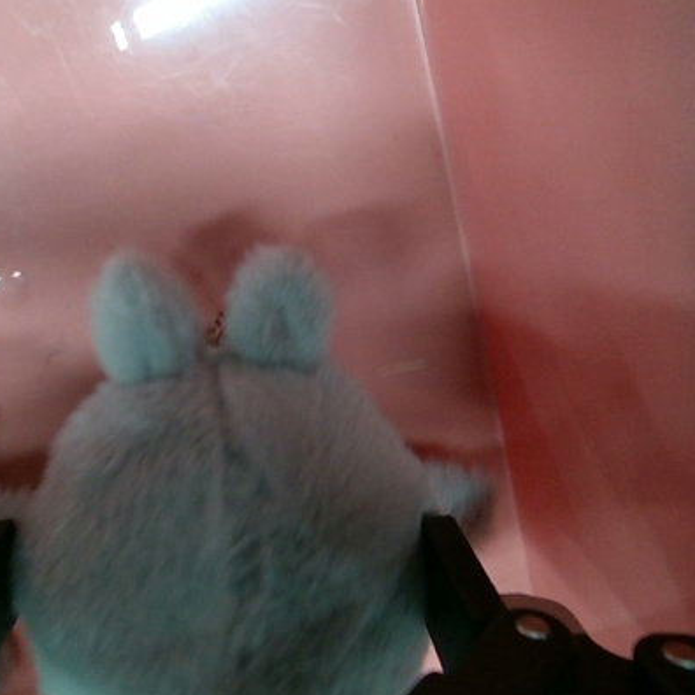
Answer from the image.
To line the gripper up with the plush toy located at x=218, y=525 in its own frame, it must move 1.8 centimetres up.
